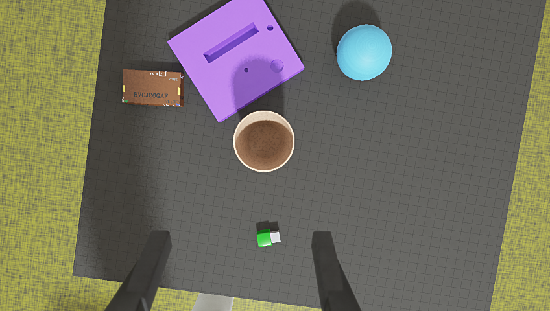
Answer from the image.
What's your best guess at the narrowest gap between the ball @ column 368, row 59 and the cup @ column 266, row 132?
10.9 cm
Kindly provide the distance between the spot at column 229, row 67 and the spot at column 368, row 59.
18.2 cm
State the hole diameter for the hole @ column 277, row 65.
1.8 cm
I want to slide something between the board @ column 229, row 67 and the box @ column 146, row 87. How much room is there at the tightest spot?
0.6 cm
